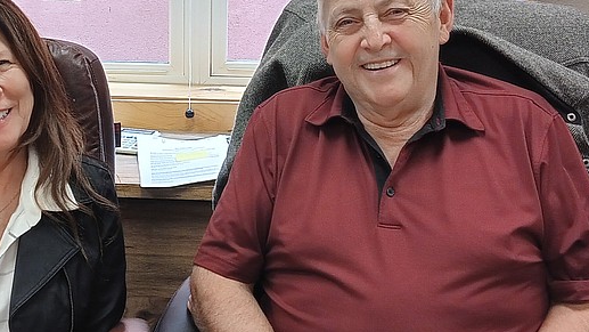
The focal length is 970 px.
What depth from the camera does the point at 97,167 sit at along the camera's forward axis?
5.30 feet

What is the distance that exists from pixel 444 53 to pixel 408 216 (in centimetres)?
37

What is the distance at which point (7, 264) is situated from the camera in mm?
1517

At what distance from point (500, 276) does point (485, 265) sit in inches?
1.3

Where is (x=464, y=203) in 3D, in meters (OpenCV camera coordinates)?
(0.26, 0.06, 1.54)

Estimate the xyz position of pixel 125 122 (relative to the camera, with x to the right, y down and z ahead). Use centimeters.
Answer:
(-45, -11, 256)

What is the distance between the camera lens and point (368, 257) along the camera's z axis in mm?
1531

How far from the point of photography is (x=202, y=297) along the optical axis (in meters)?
1.57

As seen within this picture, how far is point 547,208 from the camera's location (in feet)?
5.14

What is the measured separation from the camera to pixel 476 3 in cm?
180

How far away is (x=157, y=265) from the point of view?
2225 millimetres

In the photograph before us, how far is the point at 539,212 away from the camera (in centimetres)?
156

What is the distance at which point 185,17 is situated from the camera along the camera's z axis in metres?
2.64

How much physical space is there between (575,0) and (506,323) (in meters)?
1.14

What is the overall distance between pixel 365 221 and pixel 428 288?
0.14 meters

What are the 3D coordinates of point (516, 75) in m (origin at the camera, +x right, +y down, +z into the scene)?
(0.38, -0.16, 1.73)

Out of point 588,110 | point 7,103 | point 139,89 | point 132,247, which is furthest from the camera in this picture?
point 139,89

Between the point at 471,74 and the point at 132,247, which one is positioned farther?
the point at 132,247

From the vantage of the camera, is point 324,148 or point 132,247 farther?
point 132,247

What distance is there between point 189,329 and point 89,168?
1.04 ft

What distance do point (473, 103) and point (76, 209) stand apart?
664 millimetres

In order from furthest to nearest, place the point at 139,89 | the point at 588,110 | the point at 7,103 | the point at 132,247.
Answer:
the point at 139,89, the point at 132,247, the point at 588,110, the point at 7,103
